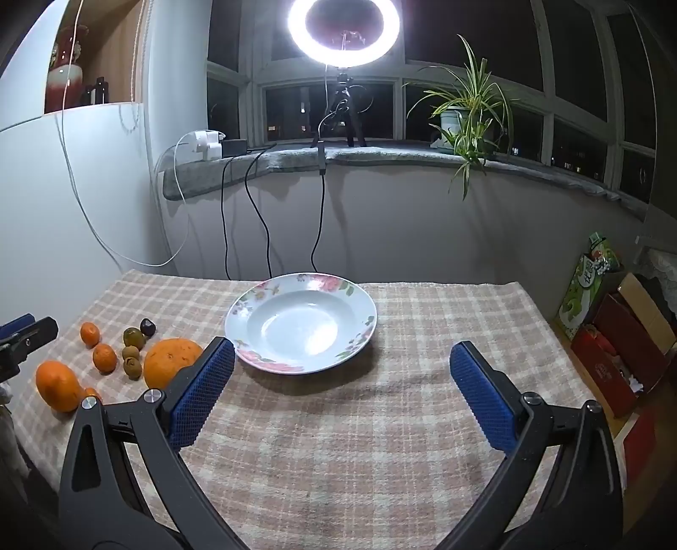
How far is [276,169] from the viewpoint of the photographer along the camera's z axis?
483mm

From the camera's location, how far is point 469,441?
0.17m

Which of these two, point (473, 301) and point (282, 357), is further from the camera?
point (473, 301)

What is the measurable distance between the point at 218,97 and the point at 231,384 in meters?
1.11

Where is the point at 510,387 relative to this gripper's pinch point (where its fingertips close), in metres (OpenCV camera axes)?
(0.058, 0.005, -0.061)

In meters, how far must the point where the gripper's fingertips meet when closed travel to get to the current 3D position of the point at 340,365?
0.15

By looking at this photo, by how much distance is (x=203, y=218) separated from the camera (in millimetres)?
567

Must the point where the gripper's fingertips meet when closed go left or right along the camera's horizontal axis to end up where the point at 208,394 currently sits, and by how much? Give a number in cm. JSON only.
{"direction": "left", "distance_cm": 5.0}

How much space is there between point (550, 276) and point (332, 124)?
699 mm

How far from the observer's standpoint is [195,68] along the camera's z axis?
0.55 metres

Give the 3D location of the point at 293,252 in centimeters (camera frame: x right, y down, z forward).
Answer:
(-11.0, -3.5, 59.5)

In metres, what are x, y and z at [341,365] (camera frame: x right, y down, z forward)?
(0.001, 0.105, 0.265)

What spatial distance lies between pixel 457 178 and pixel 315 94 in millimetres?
956

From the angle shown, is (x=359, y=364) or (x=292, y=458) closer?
(x=292, y=458)

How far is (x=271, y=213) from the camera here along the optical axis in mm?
552

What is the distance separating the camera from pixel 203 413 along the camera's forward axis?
7.2cm

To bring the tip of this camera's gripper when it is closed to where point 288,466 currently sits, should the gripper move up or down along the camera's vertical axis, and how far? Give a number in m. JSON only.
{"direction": "down", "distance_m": 0.125}

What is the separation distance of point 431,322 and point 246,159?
1.537 ft

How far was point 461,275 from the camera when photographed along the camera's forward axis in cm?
58.7

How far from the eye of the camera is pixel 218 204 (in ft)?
1.80

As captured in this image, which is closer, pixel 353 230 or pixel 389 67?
pixel 353 230

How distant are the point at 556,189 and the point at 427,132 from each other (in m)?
0.78

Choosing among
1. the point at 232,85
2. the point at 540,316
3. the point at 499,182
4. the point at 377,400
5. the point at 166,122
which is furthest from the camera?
the point at 232,85

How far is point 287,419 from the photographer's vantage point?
0.21 meters

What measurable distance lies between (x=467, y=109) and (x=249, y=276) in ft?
2.12

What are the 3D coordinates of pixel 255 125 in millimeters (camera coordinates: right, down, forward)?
(-418, -697, 1102)

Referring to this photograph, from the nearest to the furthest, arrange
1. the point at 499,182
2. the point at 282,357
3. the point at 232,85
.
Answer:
1. the point at 282,357
2. the point at 499,182
3. the point at 232,85
